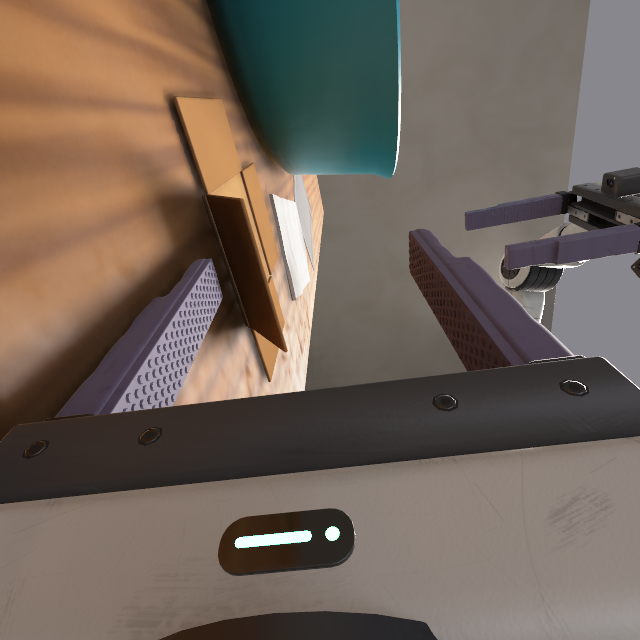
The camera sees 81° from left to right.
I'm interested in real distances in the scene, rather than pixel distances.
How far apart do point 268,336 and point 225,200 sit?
93 mm

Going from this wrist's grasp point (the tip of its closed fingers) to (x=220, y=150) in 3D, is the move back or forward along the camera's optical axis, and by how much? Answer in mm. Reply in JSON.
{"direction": "forward", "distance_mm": 70}

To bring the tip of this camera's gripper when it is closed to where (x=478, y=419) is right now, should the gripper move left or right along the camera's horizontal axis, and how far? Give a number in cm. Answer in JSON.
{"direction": "right", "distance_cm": 3.3}

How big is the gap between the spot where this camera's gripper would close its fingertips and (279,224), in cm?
26.2

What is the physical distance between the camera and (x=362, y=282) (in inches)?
125.02

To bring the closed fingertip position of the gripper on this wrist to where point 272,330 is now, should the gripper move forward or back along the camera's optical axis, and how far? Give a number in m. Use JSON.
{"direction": "forward", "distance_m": 0.041}

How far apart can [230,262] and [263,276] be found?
0.049 m

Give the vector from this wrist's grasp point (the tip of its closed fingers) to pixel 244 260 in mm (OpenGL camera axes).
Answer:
(-43, 7, -27)

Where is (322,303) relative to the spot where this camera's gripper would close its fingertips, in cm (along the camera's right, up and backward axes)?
(2.6, 11.4, -308.2)

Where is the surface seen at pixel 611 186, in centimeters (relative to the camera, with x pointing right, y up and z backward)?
(32.0, 14.7, -41.3)

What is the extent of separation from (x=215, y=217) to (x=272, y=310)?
7.2cm

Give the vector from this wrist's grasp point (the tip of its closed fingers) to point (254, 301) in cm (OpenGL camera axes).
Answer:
(-4.0, -1.8, -4.6)

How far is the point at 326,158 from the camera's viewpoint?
43.2 centimetres

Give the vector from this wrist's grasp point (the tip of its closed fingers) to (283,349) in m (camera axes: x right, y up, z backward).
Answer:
(-0.020, -0.049, -0.040)

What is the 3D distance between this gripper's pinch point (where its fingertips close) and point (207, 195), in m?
0.088

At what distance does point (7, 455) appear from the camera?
7.6 cm

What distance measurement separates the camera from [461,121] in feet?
8.398

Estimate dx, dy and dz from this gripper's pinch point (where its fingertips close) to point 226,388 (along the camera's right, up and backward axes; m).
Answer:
(-0.054, -0.073, -0.028)

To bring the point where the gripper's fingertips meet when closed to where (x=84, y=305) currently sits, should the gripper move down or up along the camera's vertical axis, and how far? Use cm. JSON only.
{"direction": "down", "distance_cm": 2.5}

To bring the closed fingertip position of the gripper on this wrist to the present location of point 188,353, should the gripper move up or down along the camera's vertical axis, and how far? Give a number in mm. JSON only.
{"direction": "down", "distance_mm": 44}
